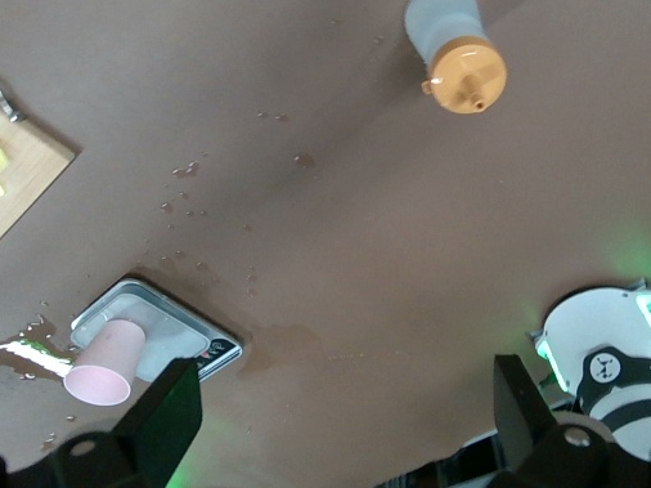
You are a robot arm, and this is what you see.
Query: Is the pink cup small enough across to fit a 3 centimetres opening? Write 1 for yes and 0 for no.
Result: 0
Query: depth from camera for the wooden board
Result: 54.1 centimetres
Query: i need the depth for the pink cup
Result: 59.3 centimetres
